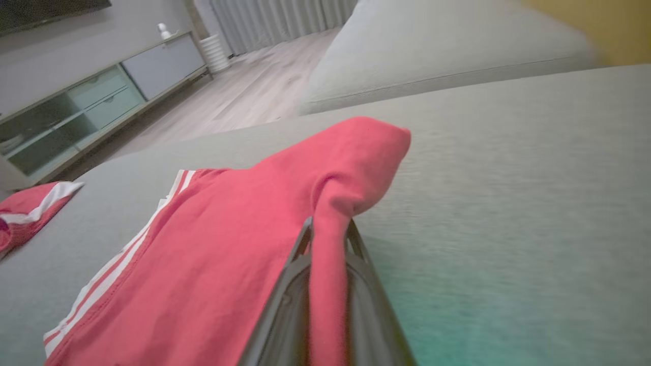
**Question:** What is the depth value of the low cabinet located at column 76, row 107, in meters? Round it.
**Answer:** approx. 1.57 m

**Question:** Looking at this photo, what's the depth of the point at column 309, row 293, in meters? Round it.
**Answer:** approx. 0.07 m

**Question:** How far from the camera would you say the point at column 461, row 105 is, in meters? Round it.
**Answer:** approx. 0.25 m

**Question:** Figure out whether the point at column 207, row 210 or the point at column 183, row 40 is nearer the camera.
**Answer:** the point at column 207, row 210

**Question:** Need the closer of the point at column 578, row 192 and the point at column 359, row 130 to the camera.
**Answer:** the point at column 359, row 130

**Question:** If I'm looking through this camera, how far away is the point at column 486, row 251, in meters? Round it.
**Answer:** approx. 0.13 m

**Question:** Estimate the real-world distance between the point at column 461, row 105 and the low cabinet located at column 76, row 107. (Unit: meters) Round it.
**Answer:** approx. 2.28 m

